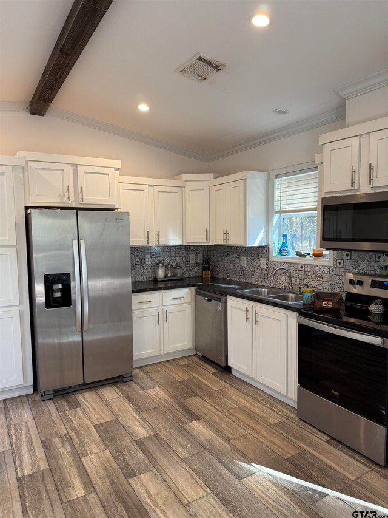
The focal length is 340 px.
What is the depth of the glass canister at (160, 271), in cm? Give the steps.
Edge pixels: (160, 262), (160, 279)
True size ≈ 21.7 cm
Size in pixels = 279 − 262 = 17 px
Depth = focal length × true size / size in pixels = 340 × 21.7 / 17 = 434.0 cm
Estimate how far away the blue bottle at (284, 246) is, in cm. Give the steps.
Edge pixels: (283, 233), (283, 256)
True size ≈ 24.8 cm
Size in pixels = 256 − 233 = 23 px
Depth = focal length × true size / size in pixels = 340 × 24.8 / 23 = 366.6 cm
